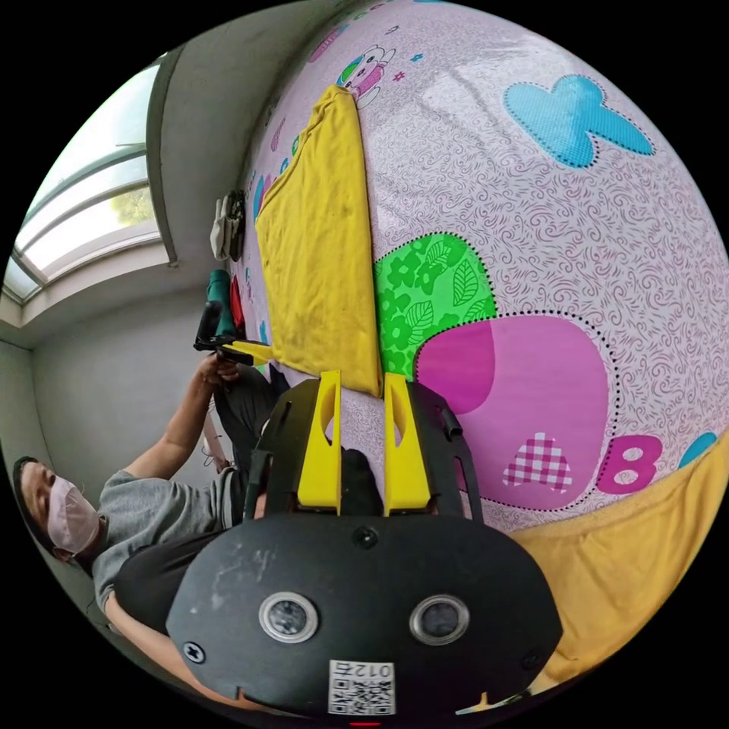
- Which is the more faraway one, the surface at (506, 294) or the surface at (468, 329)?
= surface at (468, 329)
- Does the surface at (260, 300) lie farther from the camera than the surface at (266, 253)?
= Yes.
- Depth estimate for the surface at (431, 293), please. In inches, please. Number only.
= 5.5
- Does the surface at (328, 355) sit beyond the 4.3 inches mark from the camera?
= Yes.
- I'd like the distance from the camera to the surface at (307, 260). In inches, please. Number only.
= 9.3
